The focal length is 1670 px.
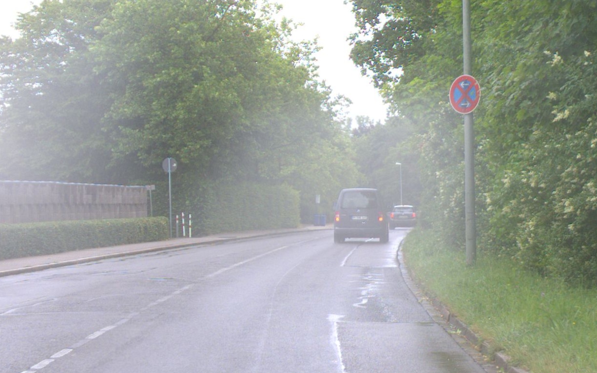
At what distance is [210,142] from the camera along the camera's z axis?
238 feet

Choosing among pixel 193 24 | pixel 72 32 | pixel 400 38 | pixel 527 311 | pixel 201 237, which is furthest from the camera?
pixel 72 32

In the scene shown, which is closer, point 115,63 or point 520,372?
point 520,372

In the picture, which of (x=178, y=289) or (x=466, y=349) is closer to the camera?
(x=466, y=349)

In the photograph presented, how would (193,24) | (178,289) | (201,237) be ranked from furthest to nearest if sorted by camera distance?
(193,24)
(201,237)
(178,289)

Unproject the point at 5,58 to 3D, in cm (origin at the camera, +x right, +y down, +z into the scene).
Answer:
(-1379, -600, 7891)

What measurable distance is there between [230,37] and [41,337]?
59.0m

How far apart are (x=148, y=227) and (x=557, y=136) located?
3741cm

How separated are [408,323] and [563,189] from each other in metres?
2.39

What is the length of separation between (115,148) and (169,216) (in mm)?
13693

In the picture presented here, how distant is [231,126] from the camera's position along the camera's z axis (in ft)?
239

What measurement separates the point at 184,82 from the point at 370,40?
23.8 meters

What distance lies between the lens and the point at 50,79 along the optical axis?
76.0 metres

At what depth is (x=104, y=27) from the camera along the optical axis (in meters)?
77.0

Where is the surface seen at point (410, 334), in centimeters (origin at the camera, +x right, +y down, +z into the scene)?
(121, 158, 1793)

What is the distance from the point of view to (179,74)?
7194cm

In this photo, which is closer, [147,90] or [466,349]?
[466,349]

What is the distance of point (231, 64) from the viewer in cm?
7327

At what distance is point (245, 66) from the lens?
73913 mm

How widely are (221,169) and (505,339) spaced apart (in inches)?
2377

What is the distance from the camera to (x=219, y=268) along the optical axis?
33066 millimetres

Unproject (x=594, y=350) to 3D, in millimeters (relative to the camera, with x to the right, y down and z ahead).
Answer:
(2286, 1264, 12875)

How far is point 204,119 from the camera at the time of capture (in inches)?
2845
